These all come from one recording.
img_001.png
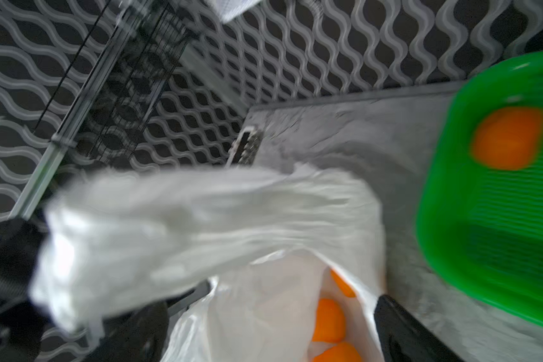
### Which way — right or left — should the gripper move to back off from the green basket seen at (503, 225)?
Left

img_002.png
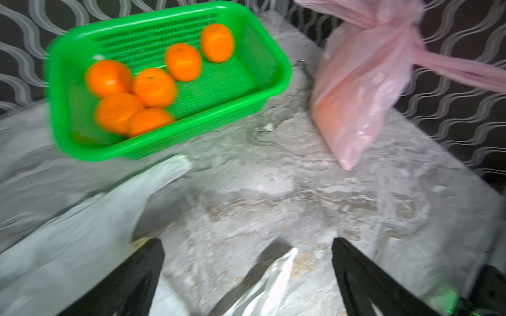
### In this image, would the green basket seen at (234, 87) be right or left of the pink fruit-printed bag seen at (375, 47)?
Left

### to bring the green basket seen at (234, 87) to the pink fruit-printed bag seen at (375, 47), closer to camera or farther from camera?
Closer

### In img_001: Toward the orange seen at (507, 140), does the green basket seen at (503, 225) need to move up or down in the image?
Up

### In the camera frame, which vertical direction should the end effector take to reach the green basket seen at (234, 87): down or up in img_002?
Up

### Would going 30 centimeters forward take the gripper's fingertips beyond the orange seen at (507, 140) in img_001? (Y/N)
Y

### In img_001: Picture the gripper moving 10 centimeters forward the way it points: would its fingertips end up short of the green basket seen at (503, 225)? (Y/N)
Y

